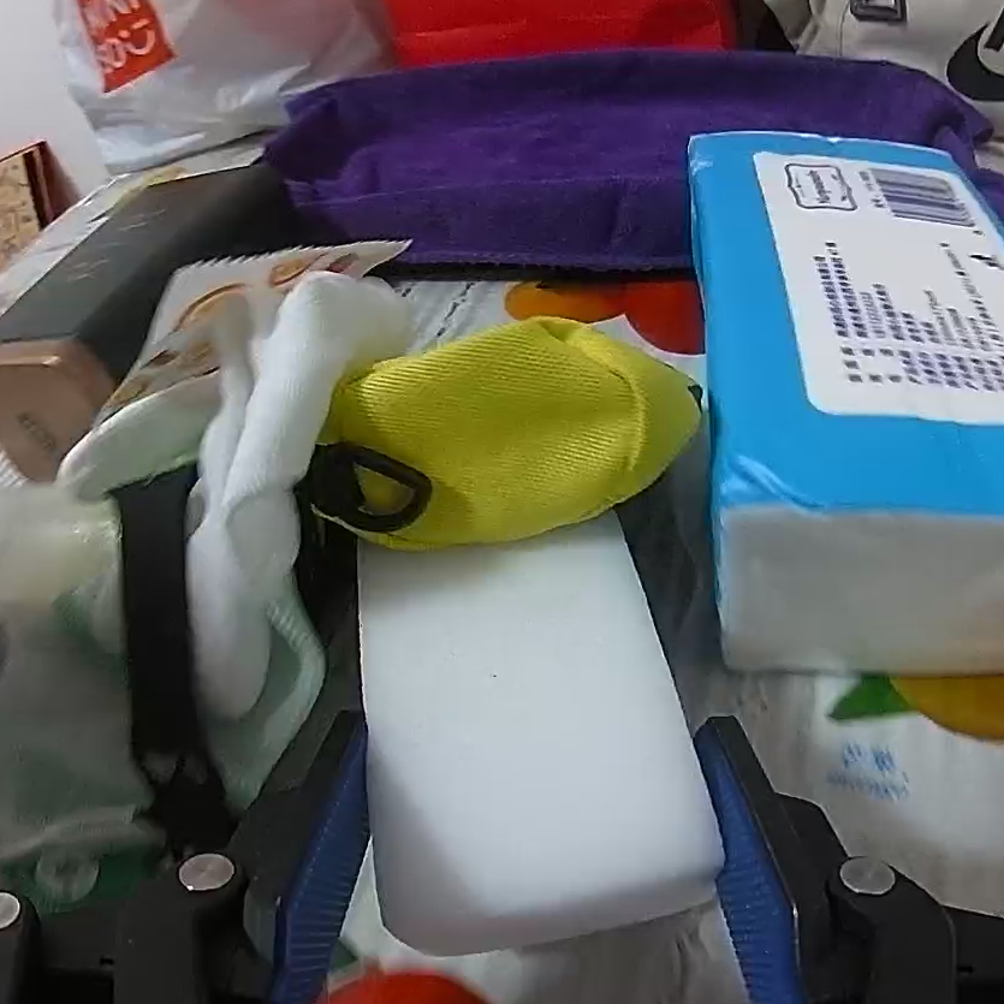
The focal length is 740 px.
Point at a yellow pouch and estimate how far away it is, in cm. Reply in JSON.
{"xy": [538, 422], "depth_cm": 12.1}
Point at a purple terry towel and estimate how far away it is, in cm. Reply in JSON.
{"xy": [532, 161], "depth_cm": 32.7}
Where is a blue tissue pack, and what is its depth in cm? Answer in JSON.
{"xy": [926, 476], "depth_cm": 10.9}
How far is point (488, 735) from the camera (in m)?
0.11
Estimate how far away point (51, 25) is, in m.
0.53
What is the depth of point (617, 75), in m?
0.36
